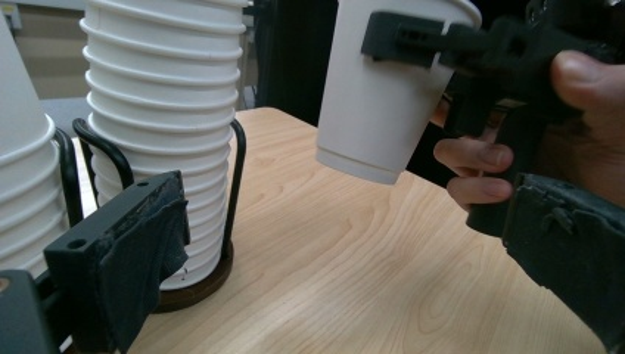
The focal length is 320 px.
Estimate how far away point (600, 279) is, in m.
0.06
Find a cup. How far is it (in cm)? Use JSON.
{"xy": [382, 95], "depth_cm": 18.2}
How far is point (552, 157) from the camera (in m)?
0.19
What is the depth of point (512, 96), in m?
0.16
